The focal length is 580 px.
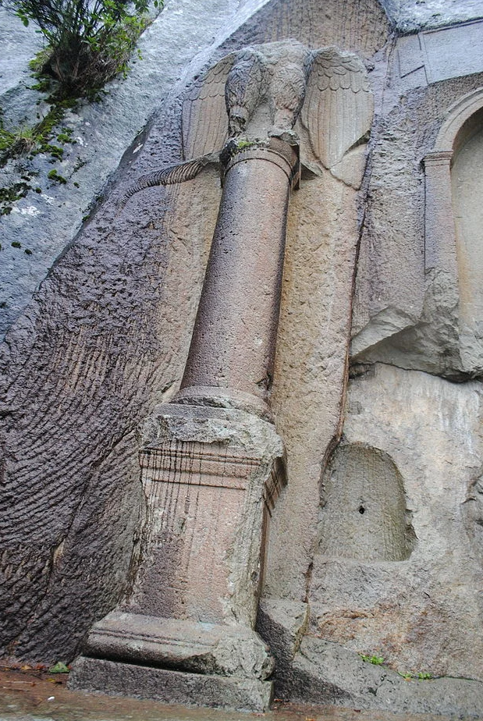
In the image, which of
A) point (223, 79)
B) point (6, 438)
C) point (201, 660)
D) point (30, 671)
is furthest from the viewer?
point (223, 79)

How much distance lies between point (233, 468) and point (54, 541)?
1049 mm

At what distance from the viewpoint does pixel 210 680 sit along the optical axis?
207 centimetres

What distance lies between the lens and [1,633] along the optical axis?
2.71 m

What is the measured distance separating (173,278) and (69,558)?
5.89ft

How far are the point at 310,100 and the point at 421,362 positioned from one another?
7.14 feet

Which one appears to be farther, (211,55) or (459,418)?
(211,55)

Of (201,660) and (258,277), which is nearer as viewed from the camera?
(201,660)

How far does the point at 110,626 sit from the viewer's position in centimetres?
225

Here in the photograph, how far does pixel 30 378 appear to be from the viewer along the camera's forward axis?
330 cm

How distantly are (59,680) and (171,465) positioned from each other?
3.28ft

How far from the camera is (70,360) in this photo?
3.38 metres

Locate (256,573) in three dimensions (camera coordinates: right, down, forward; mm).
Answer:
(65, 936, 2554)

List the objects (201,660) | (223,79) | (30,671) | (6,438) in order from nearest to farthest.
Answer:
1. (201,660)
2. (30,671)
3. (6,438)
4. (223,79)

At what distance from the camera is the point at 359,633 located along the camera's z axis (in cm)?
288

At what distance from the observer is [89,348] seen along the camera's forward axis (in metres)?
3.44

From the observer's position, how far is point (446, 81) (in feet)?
15.2

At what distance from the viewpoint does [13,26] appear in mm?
5956

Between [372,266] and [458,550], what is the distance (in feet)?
6.10

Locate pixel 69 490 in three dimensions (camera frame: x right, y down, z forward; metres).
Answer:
(-0.89, 0.67, 3.01)

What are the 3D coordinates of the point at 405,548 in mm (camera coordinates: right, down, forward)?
(908, 1040, 3218)

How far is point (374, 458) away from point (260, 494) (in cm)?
117

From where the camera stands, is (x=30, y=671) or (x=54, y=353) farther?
(x=54, y=353)
